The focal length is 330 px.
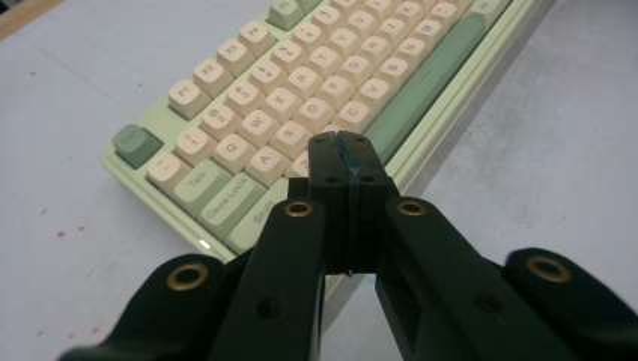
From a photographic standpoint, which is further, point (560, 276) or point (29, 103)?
point (29, 103)

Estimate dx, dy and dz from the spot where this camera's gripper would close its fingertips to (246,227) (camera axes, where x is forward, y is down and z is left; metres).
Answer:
(0.036, 0.025, 0.037)

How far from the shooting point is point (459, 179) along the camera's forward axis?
17.4 centimetres

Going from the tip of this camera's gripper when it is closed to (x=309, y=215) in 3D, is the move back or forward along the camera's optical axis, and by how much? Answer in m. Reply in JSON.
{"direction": "back", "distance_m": 0.032}

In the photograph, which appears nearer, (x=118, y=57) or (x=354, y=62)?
(x=354, y=62)

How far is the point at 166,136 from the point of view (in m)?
0.18

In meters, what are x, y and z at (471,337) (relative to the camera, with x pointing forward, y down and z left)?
(0.047, 0.023, -0.022)

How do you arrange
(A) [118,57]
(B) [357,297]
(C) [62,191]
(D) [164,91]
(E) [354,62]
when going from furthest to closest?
(A) [118,57]
(D) [164,91]
(C) [62,191]
(E) [354,62]
(B) [357,297]

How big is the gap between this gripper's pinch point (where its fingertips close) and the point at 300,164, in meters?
0.05

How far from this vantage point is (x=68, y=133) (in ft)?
0.76

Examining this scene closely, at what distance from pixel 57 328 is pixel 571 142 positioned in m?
0.28

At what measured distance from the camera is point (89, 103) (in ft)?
0.80

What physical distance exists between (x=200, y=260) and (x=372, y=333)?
0.345ft

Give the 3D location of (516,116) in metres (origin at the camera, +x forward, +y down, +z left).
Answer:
(0.189, -0.037, -0.115)

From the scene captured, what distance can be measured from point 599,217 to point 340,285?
0.421 ft

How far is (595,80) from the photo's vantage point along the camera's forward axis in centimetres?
19.4

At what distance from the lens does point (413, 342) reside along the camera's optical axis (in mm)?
68

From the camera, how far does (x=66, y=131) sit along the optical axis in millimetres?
231

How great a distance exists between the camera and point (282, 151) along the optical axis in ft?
0.54

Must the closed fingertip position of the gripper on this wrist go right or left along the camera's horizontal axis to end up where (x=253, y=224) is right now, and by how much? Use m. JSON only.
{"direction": "left", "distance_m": 0.034}

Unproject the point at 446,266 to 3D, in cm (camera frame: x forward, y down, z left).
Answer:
(6.0, 1.6, -2.3)

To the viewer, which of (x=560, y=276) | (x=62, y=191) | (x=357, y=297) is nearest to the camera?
(x=560, y=276)

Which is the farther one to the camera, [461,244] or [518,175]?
[518,175]

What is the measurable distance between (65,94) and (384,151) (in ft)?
0.83

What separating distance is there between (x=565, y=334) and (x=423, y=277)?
2.3 centimetres

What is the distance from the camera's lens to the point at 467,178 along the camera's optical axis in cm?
17.4

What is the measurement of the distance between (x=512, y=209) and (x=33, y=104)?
33.7 centimetres
